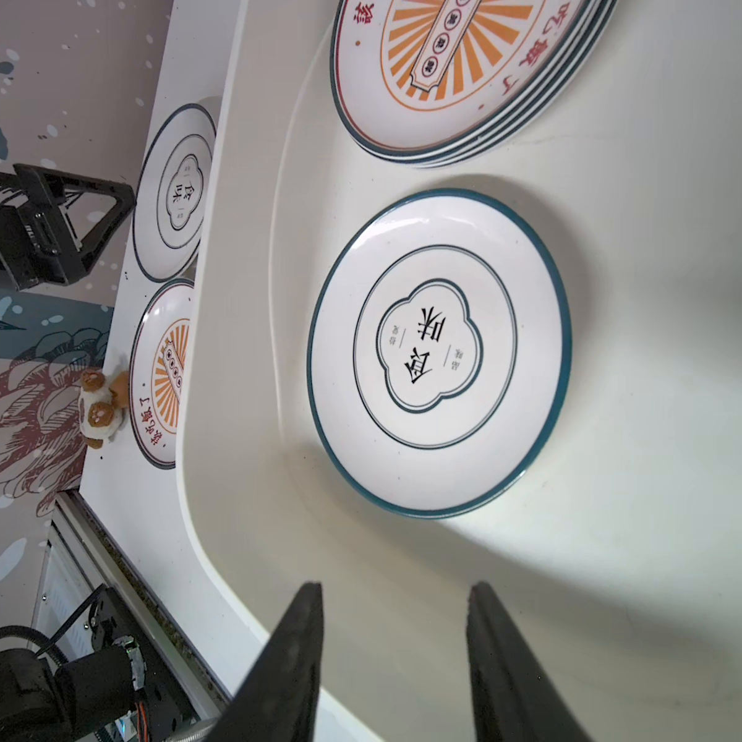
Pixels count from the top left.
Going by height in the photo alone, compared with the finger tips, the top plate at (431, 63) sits higher.
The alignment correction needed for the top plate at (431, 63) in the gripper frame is 3 cm right and 13 cm up.
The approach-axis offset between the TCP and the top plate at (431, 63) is 24 cm.
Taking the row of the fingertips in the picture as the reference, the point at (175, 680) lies below it.
